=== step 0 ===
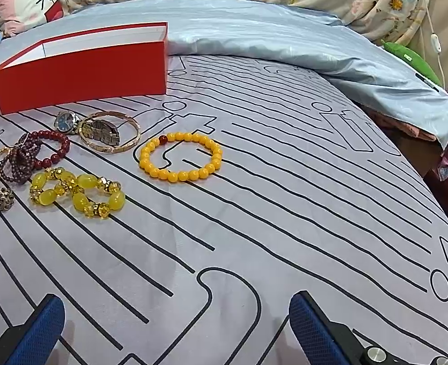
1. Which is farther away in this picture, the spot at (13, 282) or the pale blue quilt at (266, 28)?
the pale blue quilt at (266, 28)
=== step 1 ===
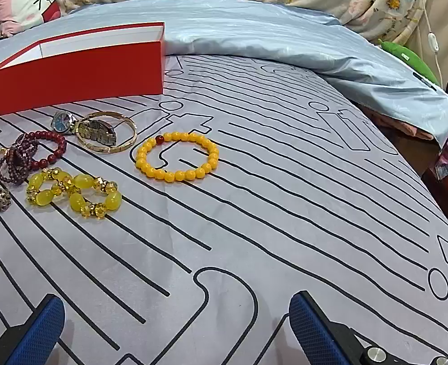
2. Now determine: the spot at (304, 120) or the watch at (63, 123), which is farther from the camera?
the spot at (304, 120)
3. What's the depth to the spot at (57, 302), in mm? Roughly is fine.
about 92 mm
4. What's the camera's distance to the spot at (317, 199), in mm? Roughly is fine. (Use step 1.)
about 198 mm
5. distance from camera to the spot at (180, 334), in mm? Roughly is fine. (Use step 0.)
about 118 mm
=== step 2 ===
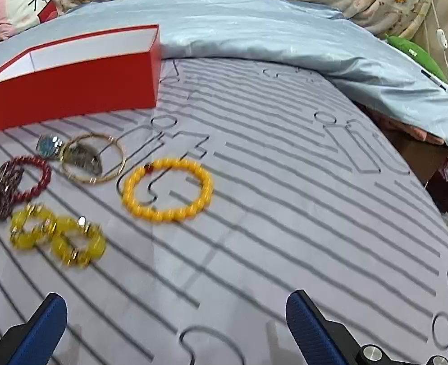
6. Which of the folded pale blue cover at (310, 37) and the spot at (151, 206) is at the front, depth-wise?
the spot at (151, 206)
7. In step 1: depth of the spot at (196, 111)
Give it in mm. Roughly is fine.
about 285 mm
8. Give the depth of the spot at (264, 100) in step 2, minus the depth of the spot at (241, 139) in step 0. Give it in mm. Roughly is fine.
72 mm
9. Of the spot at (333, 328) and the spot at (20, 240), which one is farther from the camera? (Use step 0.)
the spot at (20, 240)
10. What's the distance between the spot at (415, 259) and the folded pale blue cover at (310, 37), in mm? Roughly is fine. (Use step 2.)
about 558 mm
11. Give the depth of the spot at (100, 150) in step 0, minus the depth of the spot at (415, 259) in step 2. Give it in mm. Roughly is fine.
52 mm
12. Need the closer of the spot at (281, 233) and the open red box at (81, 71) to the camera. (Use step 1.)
the spot at (281, 233)
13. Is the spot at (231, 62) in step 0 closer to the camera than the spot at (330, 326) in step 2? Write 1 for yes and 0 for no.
0
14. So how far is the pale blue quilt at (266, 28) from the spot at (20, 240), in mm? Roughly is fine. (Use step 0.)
about 706 mm
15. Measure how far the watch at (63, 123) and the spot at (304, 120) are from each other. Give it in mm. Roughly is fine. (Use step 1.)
about 250 mm
